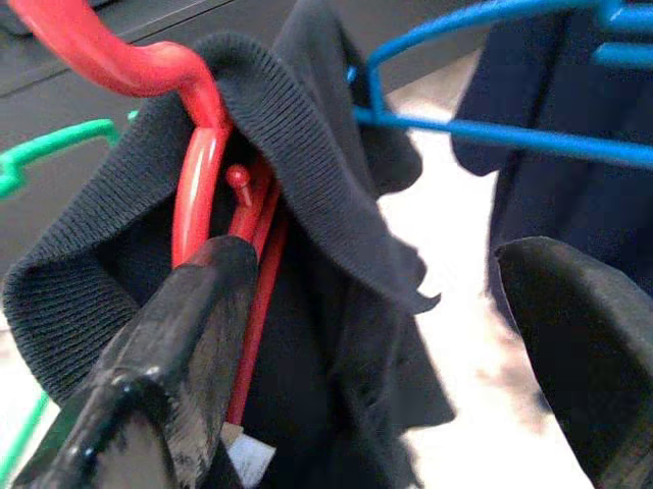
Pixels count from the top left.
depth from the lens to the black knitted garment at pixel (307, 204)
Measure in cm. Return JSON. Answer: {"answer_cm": 10.5}
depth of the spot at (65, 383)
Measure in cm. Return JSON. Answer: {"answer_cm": 9.0}
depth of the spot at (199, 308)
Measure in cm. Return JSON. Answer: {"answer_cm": 6.5}
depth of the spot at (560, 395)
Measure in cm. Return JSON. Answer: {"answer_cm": 7.8}
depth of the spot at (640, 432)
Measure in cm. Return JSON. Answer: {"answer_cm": 5.9}
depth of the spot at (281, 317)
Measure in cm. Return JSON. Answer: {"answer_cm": 13.5}
